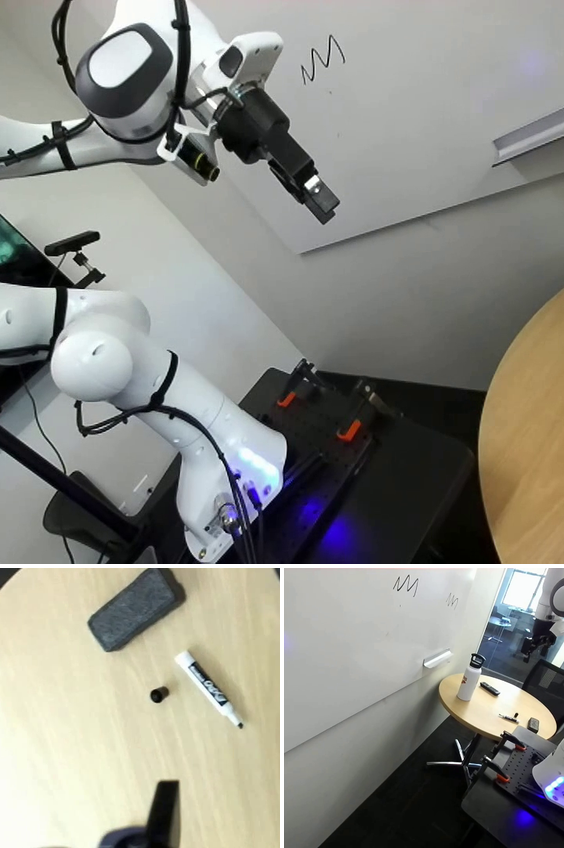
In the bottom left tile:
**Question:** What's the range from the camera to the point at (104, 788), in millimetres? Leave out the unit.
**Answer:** 719

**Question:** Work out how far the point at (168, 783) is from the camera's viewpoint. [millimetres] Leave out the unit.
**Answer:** 151

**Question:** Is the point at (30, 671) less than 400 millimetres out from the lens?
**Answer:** No.

